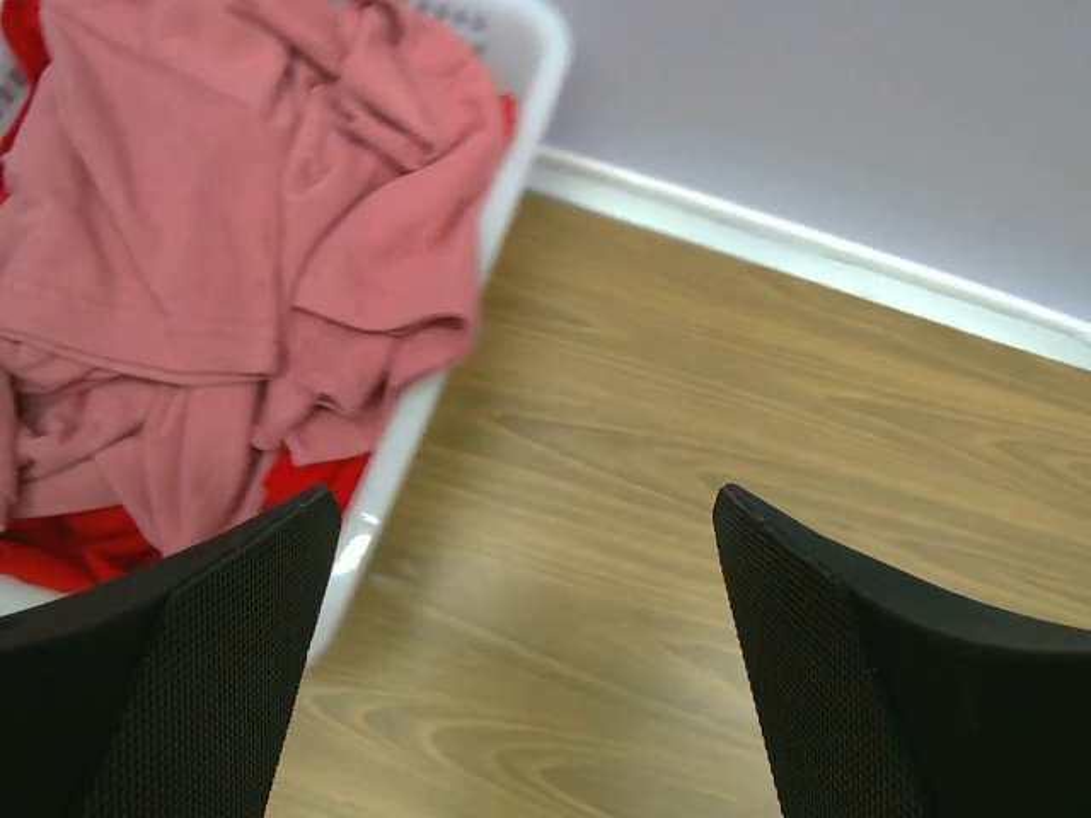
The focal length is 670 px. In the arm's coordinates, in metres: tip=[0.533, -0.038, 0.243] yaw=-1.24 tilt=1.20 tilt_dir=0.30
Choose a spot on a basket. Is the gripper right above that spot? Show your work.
Basket: pixel (398, 447)
Where the gripper would land: (509, 583)
Offset right in the picture ≈ -0.046 m
Offset up in the picture ≈ 0.044 m
Picture right, in the arm's axes = (cos(yaw), sin(yaw)) = (cos(-1.24), sin(-1.24)) = (0.325, -0.946)
Picture up, in the arm's axes = (-sin(yaw), cos(yaw)) = (0.946, 0.325)
Move = offset right * picture right + offset up * picture up = -0.046 * (0.325, -0.946) + 0.044 * (0.946, 0.325) = (0.027, 0.058) m
Goal = tip + move = (0.533, -0.038) + (0.027, 0.058) = (0.560, 0.020) m
Length of the move = sqrt(0.027^2 + 0.058^2) = 0.064 m
Lined up (within 0.02 m)? 0.064 >= 0.02, so no
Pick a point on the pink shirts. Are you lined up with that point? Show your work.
Pink shirts: pixel (207, 239)
Where the gripper would land: (509, 583)
Offset right in the picture ≈ -0.125 m
Offset up in the picture ≈ 0.123 m
Picture right, in the arm's axes = (cos(yaw), sin(yaw)) = (cos(-1.24), sin(-1.24)) = (0.325, -0.946)
Picture up, in the arm's axes = (-sin(yaw), cos(yaw)) = (0.946, 0.325)
Move = offset right * picture right + offset up * picture up = -0.125 * (0.325, -0.946) + 0.123 * (0.946, 0.325) = (0.076, 0.158) m
Goal = tip + move = (0.533, -0.038) + (0.076, 0.158) = (0.609, 0.120) m
Length of the move = sqrt(0.076^2 + 0.158^2) = 0.175 m
Lined up (within 0.02 m)? 0.175 >= 0.02, so no
